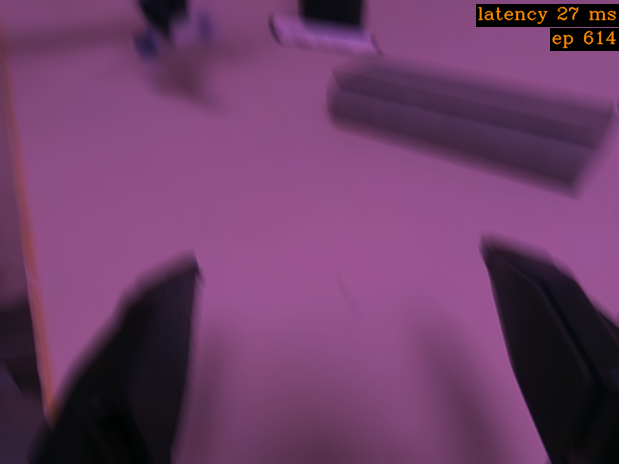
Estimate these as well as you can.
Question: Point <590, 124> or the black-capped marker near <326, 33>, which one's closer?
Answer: point <590, 124>

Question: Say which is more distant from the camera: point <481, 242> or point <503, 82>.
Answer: point <503, 82>

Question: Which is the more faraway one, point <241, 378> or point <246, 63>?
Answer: point <246, 63>

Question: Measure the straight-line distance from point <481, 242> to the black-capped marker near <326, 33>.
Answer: 29.0 cm

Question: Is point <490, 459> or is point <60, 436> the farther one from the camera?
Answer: point <490, 459>

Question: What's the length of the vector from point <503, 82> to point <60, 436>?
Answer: 39.6 cm

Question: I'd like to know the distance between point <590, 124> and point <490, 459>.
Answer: 18.3 cm

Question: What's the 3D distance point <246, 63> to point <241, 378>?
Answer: 32.1 cm

